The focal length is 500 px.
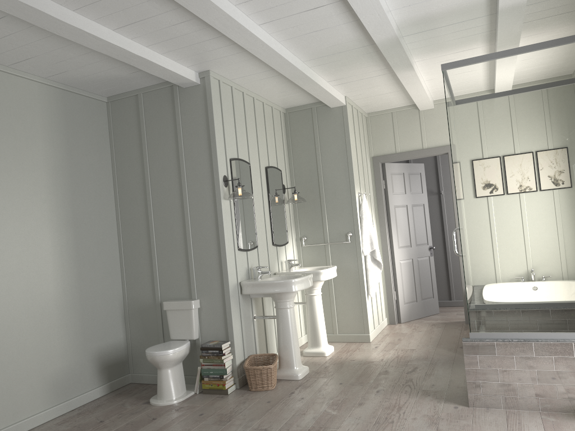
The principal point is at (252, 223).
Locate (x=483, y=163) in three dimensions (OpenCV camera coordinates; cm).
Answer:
(156, -41, 335)

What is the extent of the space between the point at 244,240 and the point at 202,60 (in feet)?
5.35

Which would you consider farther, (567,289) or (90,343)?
(90,343)

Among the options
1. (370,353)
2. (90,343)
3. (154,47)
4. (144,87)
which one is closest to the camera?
(154,47)

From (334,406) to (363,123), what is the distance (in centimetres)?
383

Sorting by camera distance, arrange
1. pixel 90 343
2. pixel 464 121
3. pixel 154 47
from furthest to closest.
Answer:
pixel 90 343
pixel 154 47
pixel 464 121

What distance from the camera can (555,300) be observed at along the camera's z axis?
3.18m

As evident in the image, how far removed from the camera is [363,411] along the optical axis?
3.48 m

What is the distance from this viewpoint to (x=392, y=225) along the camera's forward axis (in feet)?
21.3

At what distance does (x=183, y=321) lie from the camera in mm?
4374

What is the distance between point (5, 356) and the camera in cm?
361

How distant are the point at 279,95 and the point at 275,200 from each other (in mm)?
1131

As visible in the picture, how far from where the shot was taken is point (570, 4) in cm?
366

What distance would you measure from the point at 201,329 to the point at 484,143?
108 inches

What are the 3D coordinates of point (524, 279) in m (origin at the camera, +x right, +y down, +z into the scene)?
(1.78, 0.37, 3.25)

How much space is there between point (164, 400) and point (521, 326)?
2.74 metres

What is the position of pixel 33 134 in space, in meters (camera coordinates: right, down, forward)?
(-1.78, -0.72, 4.03)

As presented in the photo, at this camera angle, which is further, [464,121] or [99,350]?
[99,350]

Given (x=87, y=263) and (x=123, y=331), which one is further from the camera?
(x=123, y=331)

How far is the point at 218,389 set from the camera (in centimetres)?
414

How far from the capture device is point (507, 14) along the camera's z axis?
11.5ft

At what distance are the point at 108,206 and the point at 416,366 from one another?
3199mm

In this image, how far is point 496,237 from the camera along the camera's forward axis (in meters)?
3.32
